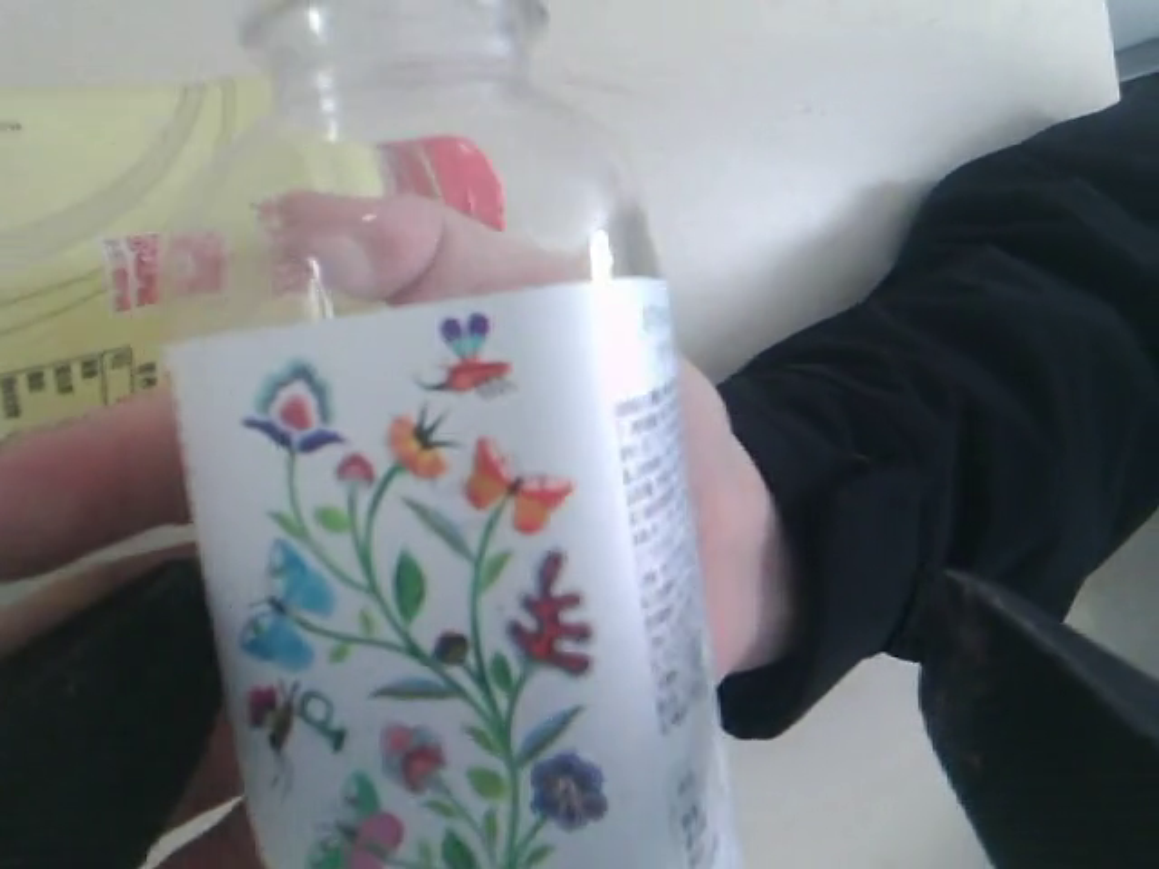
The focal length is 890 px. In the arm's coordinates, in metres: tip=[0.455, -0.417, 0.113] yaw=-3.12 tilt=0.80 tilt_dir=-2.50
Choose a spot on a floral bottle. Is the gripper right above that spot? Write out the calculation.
Floral bottle: pixel (455, 580)
Where the gripper would land: (236, 551)
Offset right in the picture: about -0.030 m (measured parallel to the ground, though from here the point appears right of the landing spot)
Offset up in the picture: about 0.011 m (measured parallel to the ground, though from here the point appears below the landing spot)
Picture right, in the arm's axes = (cos(yaw), sin(yaw)) = (cos(-3.12), sin(-3.12)) = (-1.000, -0.022)
Picture up, in the arm's axes = (-sin(yaw), cos(yaw)) = (0.022, -1.000)
Move = offset right * picture right + offset up * picture up = -0.030 * (-1.000, -0.022) + 0.011 * (0.022, -1.000) = (0.030, -0.010) m
Target = tip + move = (0.455, -0.417) + (0.030, -0.010) = (0.485, -0.427) m
Distance to move = sqrt(0.030^2 + (-0.010)^2) = 0.032 m
Lined up (within 0.02 m)? 0.032 >= 0.02, so no
